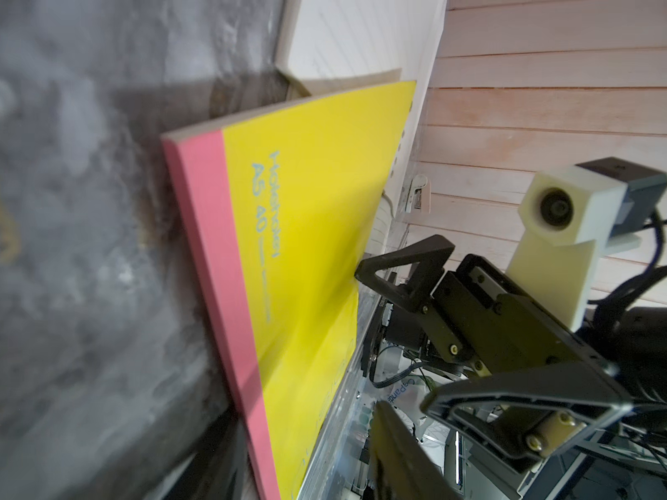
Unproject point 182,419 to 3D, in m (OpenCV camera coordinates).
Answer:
(-0.038, 0.040, 0.066)

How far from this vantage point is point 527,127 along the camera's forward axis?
22.89 inches

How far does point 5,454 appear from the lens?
0.033 metres

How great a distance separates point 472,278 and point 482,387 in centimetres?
10.9

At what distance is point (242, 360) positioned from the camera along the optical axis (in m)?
0.080

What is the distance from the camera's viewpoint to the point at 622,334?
0.647 feet

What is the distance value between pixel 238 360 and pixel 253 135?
0.185 feet

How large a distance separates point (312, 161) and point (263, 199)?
0.027 metres

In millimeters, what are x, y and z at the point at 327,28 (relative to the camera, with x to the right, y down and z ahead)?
(-3, -64, 88)

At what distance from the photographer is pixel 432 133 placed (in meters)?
0.635

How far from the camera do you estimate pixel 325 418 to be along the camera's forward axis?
23.8 cm

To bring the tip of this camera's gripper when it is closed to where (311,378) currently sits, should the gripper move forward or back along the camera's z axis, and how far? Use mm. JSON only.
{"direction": "forward", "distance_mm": 69}

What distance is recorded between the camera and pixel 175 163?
0.046m

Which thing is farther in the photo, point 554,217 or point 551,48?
point 551,48

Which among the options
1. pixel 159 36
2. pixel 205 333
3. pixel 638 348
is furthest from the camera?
pixel 638 348

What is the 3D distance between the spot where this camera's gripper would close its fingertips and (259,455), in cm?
3.5

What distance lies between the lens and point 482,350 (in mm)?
202

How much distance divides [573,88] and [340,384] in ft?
2.061

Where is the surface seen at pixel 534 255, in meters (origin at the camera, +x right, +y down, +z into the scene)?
(0.122, 0.003, 0.185)

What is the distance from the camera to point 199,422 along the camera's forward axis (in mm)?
73

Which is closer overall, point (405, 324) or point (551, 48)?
point (405, 324)

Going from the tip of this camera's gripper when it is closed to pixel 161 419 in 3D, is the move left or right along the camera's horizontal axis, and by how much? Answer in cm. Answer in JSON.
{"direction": "left", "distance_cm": 3.0}

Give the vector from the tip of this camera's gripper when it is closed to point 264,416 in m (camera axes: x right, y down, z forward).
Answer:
(-0.018, 0.008, 0.012)

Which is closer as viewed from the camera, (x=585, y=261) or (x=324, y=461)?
(x=585, y=261)

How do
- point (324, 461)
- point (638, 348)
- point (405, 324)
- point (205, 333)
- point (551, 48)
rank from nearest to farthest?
point (205, 333)
point (638, 348)
point (324, 461)
point (405, 324)
point (551, 48)

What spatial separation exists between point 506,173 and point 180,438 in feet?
2.303

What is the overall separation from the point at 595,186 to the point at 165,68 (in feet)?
0.602
